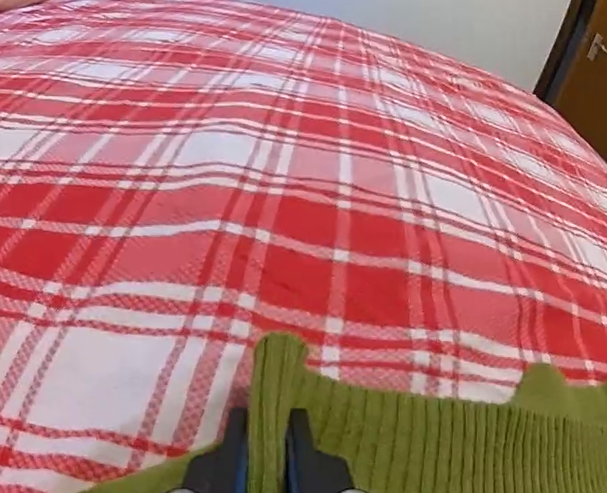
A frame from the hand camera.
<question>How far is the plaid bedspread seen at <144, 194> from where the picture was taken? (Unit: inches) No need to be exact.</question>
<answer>8 inches</answer>
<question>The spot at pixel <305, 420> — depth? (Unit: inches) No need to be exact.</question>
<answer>4 inches</answer>
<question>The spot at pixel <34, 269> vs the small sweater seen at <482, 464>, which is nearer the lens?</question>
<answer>the small sweater seen at <482, 464></answer>
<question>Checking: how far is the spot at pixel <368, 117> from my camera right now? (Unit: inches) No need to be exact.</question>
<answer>14 inches</answer>
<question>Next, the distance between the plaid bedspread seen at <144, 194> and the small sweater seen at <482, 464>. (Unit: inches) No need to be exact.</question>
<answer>8 inches</answer>
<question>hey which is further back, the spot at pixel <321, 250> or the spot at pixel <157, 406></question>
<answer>the spot at pixel <321, 250></answer>
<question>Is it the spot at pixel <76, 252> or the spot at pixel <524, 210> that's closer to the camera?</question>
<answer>the spot at pixel <76, 252></answer>
